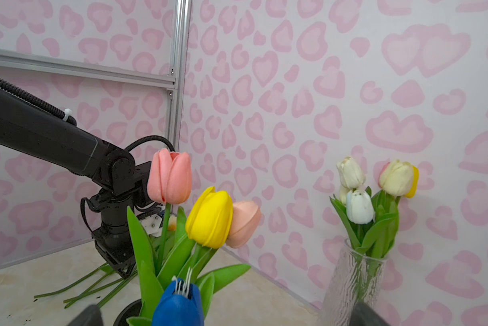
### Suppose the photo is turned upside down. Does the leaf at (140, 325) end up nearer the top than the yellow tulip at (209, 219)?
yes

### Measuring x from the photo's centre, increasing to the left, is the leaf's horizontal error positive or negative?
positive

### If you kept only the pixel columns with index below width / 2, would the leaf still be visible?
yes

